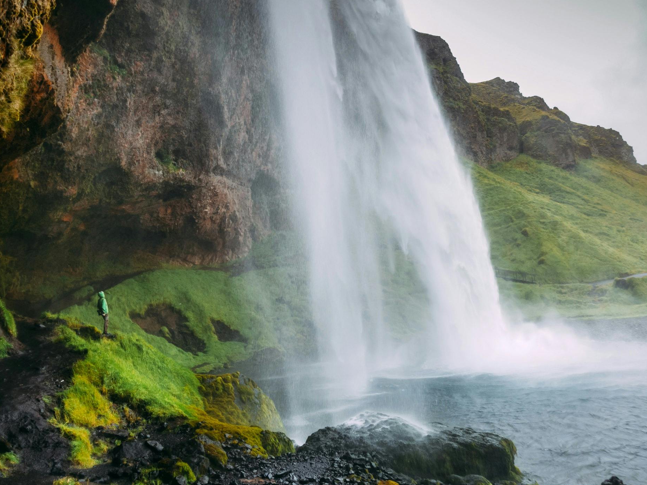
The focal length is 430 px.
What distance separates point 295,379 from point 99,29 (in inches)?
895

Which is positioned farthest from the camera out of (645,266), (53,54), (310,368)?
(645,266)

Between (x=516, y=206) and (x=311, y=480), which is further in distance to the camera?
(x=516, y=206)

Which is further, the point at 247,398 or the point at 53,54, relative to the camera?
the point at 247,398

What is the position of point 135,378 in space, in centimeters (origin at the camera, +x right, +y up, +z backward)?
(-609, -439, -1390)

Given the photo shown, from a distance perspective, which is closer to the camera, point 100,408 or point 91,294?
point 100,408

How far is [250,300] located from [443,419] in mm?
25173

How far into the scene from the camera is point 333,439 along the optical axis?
13.5 metres

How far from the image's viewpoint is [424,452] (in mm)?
12664

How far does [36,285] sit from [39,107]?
1560 cm

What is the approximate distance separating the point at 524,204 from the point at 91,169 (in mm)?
75160

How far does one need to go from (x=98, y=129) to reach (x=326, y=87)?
24879mm

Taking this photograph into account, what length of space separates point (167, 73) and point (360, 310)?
94.8 ft

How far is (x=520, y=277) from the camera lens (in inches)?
2527

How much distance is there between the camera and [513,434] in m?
16.7

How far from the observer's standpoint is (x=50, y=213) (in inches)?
887

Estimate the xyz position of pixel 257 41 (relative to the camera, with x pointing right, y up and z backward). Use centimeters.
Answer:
(-555, 1690, -3605)

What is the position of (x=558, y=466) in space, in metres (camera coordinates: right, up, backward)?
(7.43, -7.10, -13.75)

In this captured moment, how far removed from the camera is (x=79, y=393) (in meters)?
11.2

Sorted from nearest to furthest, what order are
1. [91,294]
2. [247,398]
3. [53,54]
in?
[53,54] < [247,398] < [91,294]

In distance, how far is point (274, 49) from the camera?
38.2 metres

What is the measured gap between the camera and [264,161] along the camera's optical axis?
141 feet

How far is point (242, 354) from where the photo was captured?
3544 cm
